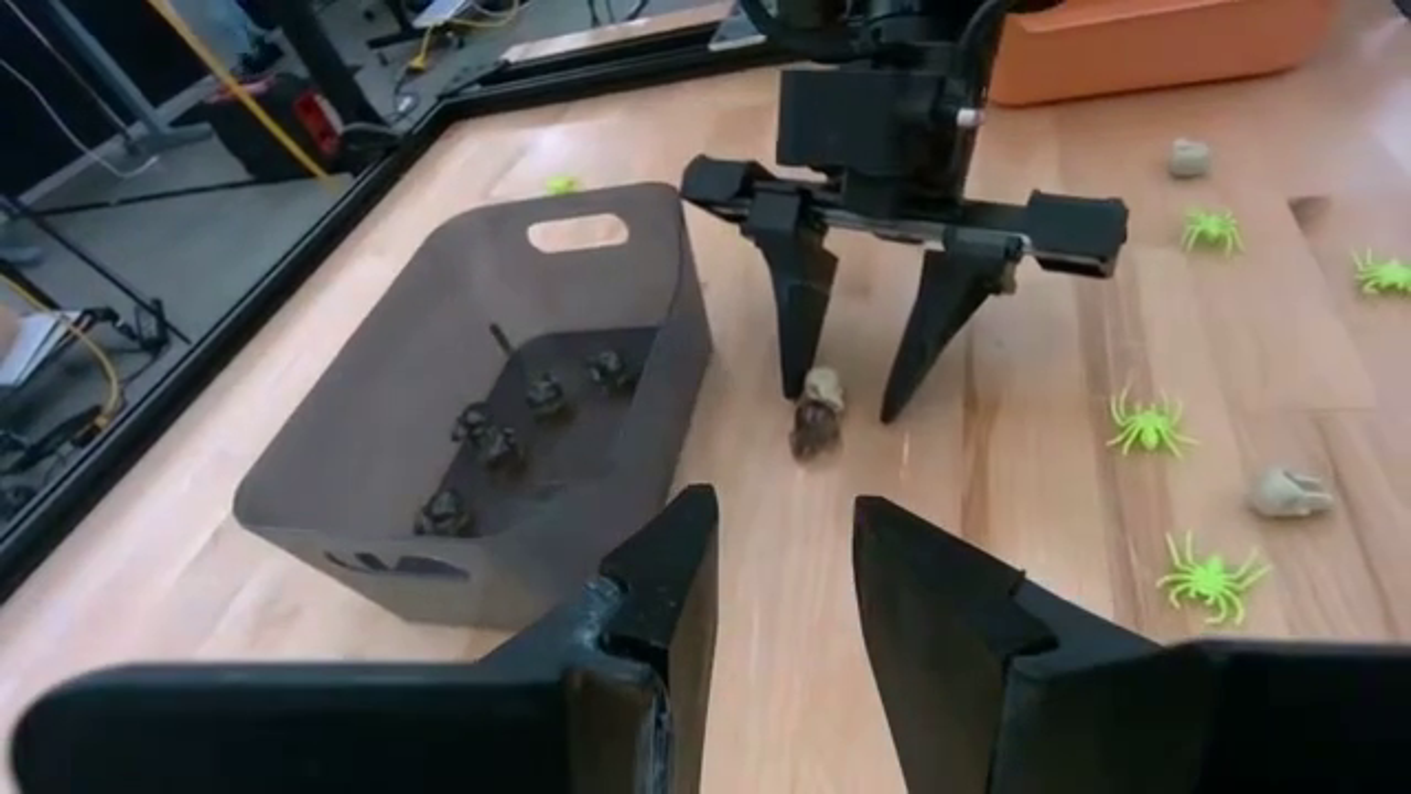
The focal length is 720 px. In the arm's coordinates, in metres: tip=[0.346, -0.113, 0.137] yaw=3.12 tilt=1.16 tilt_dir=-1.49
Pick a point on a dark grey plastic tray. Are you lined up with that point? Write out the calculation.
Dark grey plastic tray: pixel (360, 459)
Going straight down, the gripper lands: below the image
Gap right in the image ~ -0.191 m
Gap up in the image ~ 0.139 m
Image right, in the arm's axes = (cos(yaw), sin(yaw)) = (cos(3.12), sin(3.12)) = (-1.000, 0.022)
Image up, in the arm's axes = (-sin(yaw), cos(yaw)) = (-0.022, -1.000)
Move = gap right * image right + gap up * image up = -0.191 * (-1.000, 0.022) + 0.139 * (-0.022, -1.000) = (0.188, -0.143) m
Target = tip + move = (0.346, -0.113) + (0.188, -0.143) = (0.534, -0.256) m
Length of the move = sqrt(0.188**2 + (-0.143)**2) = 0.236 m
Lined up (within 0.02 m)? 0.236 >= 0.02, so no
